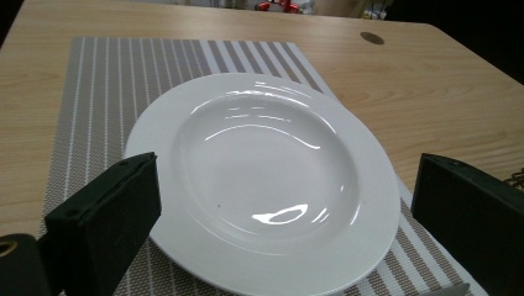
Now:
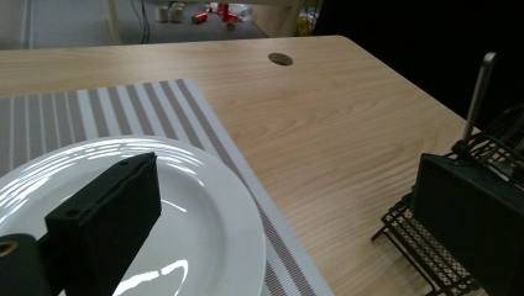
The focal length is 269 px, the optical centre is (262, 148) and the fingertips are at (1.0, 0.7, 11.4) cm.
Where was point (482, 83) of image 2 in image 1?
out of view
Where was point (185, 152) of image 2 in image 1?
[307, 96]
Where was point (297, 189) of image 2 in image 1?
[402, 150]
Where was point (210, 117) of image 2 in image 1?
[315, 77]
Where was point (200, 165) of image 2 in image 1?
[326, 110]
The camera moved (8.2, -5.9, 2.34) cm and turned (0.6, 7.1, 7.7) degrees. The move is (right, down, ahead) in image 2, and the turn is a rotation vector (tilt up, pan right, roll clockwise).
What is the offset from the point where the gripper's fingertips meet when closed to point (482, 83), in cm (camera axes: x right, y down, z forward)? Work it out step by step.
Same point in image 1: out of view, so can't triangulate
Depth: about 15.5 cm
Right of the camera: about 12.9 cm
Down from the camera: about -3.8 cm
From the fingertips = (right, down, depth) - fingertips = (12.9, -3.8, 15.5) - (1.0, 0.7, 11.4) = (11.9, -4.5, 4.1) cm
Between the fingers? no
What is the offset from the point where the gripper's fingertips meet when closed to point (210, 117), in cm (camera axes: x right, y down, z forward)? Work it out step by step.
Same point in image 1: (315, 77)
Lens distortion: small
Without the rotation = (315, 77) rotated by (-0.6, -7.1, -7.7) degrees = (271, 77)
Shift in x = 271 - 210 = 61 px
Pixels from centre = 271 - 262 = 9 px
Depth = (focal length * move right - pixels from centre * move ahead) / shift = (269 * 8.2 - 9 * 2.34) / 61 = (2205.8 - 21.06) / 61 = 2184.74 / 61 = 35.8 cm
Right of the camera = (x - centre x) * depth / focal length = (210 - 262) * 35.8 / 269 = -6.9 cm
Down from the camera = (y - centre y) * depth / focal length = (117 - 148) * 35.8 / 269 = -4.1 cm
From the fingertips = (right, down, depth) - fingertips = (-6.9, -4.1, 35.8) - (1.0, 0.7, 11.4) = (-7.9, -4.8, 24.4) cm
Between the fingers? no
